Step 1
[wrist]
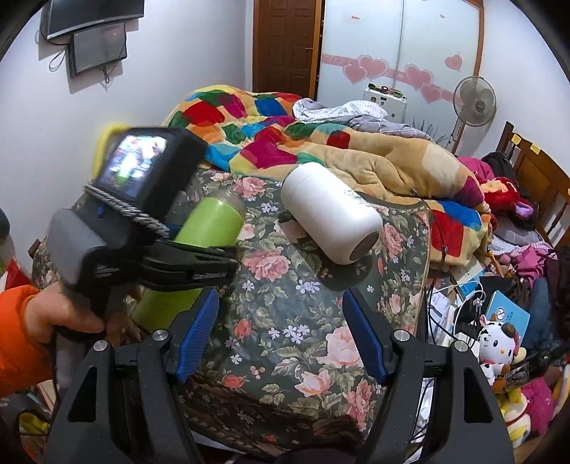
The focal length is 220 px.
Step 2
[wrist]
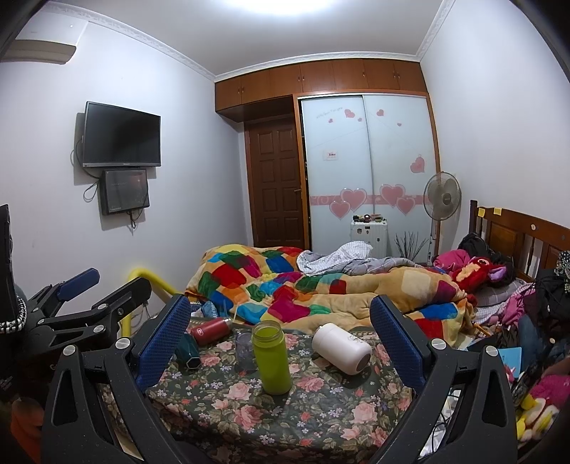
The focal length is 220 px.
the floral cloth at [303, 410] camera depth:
342 millimetres.
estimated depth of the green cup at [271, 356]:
355 millimetres.
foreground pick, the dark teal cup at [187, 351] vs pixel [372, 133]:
The dark teal cup at [187, 351].
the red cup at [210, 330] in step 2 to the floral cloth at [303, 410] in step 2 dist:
345 millimetres.
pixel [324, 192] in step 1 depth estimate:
260 millimetres.
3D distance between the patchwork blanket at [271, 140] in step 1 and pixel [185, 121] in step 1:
360 millimetres.
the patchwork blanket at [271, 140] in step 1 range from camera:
663 millimetres.
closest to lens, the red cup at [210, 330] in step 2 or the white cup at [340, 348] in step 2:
The white cup.
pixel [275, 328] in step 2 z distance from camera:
375 millimetres.
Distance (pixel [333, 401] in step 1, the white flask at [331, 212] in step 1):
208 millimetres.
